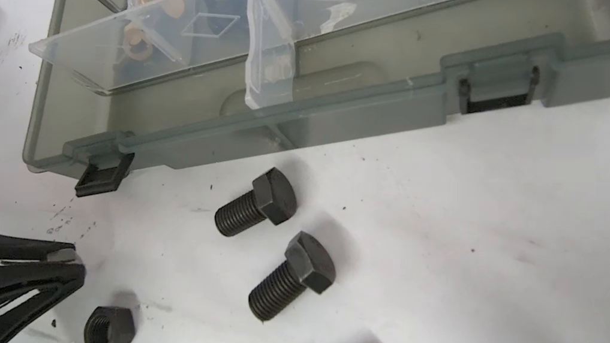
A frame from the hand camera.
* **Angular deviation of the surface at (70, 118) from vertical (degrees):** 2 degrees
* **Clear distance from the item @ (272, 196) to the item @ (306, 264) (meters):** 0.014 meters
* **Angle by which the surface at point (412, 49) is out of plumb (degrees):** 88 degrees
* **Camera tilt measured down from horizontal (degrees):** 63 degrees
